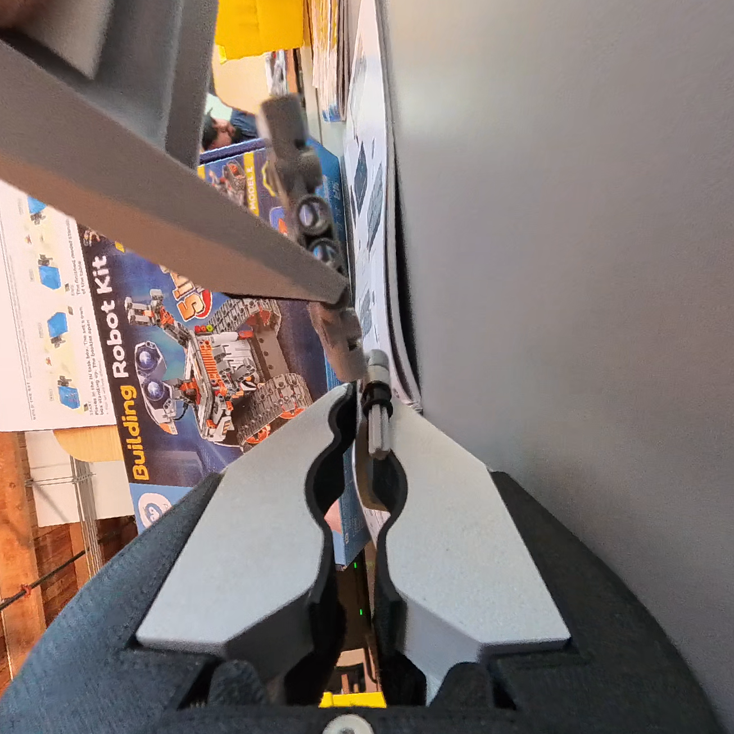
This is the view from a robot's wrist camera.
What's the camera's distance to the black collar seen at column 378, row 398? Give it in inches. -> It's roughly 4.5 inches from the lens.
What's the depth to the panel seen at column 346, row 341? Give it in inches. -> 4.2 inches, roughly.
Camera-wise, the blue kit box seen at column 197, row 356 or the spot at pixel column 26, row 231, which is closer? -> The blue kit box seen at column 197, row 356, it seems.
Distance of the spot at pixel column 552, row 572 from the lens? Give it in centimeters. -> Estimated at 7.0 centimeters.
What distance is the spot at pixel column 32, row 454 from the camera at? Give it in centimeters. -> It's roughly 425.9 centimeters from the lens.
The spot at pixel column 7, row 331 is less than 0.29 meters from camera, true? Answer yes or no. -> No.
